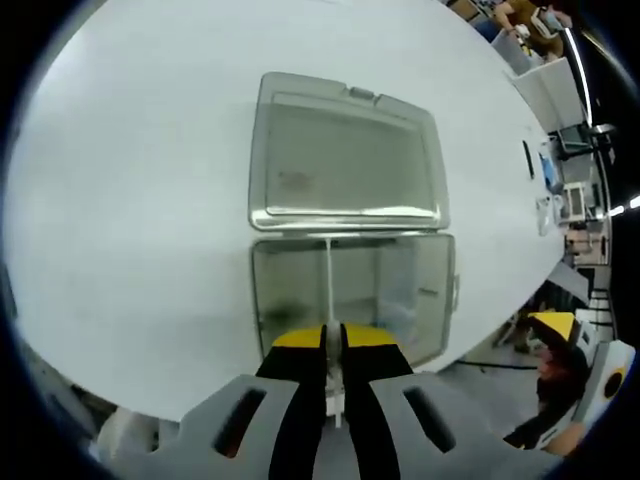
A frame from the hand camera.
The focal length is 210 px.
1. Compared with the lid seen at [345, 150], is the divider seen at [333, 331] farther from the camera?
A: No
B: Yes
A
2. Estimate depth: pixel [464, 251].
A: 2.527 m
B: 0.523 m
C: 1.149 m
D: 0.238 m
D
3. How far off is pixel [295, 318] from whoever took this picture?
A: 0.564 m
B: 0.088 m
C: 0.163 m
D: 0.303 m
C
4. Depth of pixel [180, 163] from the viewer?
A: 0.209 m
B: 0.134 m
B
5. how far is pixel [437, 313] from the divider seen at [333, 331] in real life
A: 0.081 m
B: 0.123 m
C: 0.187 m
B
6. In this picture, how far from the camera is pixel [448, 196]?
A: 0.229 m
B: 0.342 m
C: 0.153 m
A
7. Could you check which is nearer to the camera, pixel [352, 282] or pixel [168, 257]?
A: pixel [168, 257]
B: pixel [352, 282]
A
